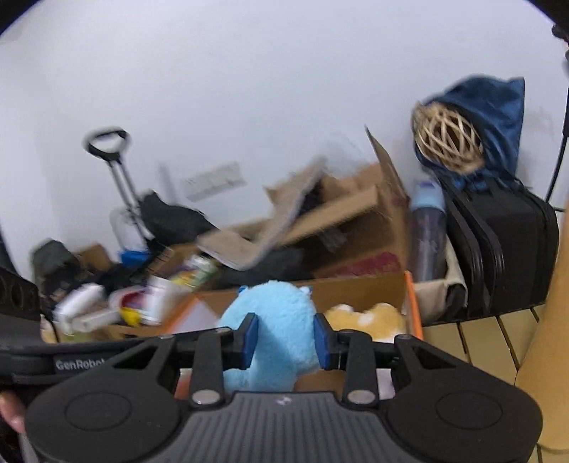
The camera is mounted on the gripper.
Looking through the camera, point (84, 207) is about 1131 mm away.
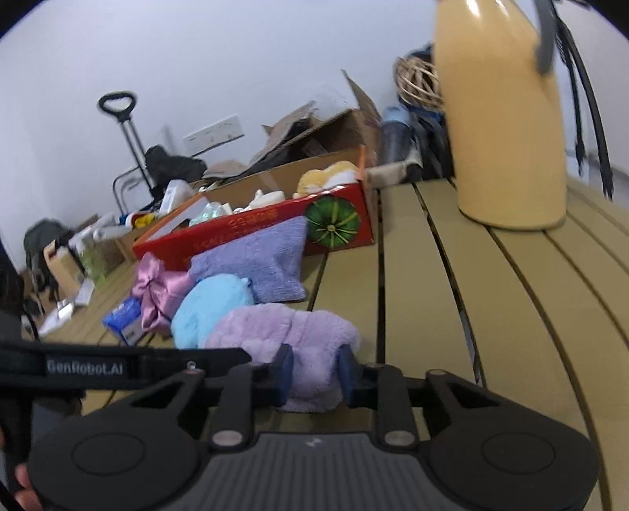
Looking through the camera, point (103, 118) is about 933 mm away.
